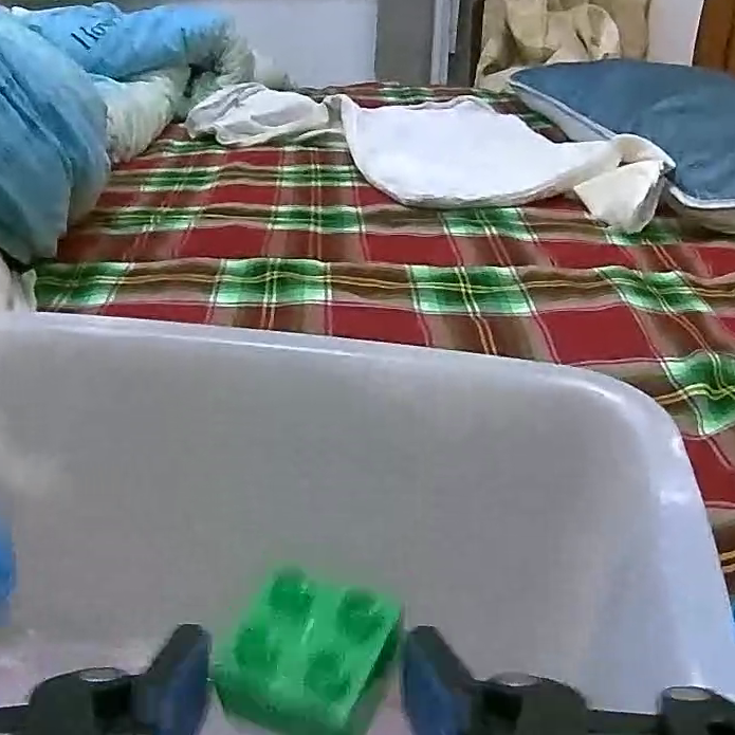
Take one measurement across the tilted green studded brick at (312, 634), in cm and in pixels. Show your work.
Physical span ≈ 2.9 cm
Edges: (277, 733), (332, 582)
Apparent span = √((332 − 277)² + (733 − 582)²) = 161 px
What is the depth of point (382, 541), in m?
0.24
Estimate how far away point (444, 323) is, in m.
0.55
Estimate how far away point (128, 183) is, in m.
0.85
